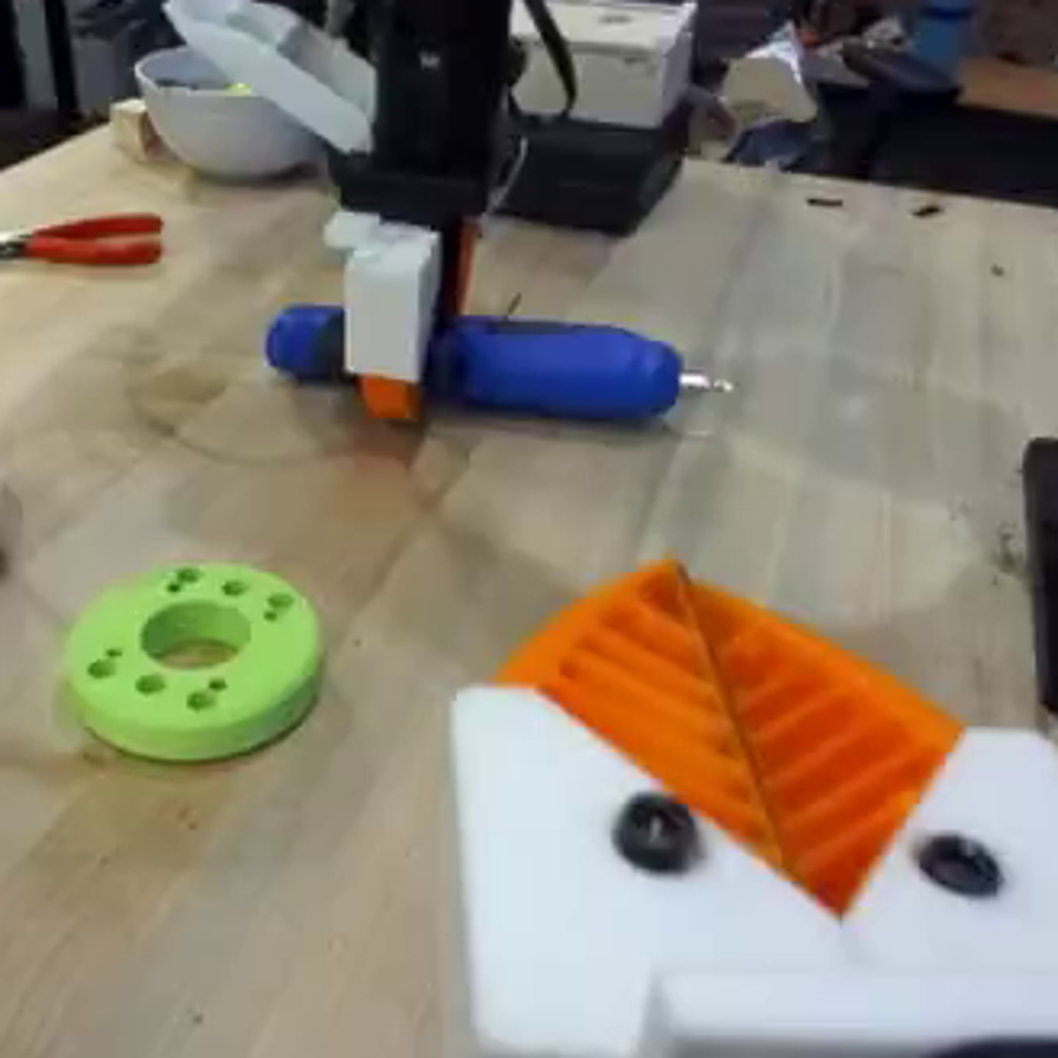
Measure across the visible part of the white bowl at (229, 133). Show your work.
Real size ≈ 13.2 cm
Edges: (137, 70), (286, 172)
Size in pixels = √((286 - 137)² + (172 - 70)²) = 181 px
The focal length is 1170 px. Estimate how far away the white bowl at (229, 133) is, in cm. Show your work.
Depth = focal length × real size / size in pixels = 1170 × 13.2 / 181 = 85.3 cm
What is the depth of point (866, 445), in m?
0.571
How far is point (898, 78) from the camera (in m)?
1.526
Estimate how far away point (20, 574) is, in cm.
47.0
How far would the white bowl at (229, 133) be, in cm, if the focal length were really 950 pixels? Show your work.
Depth = focal length × real size / size in pixels = 950 × 13.2 / 181 = 69.3 cm
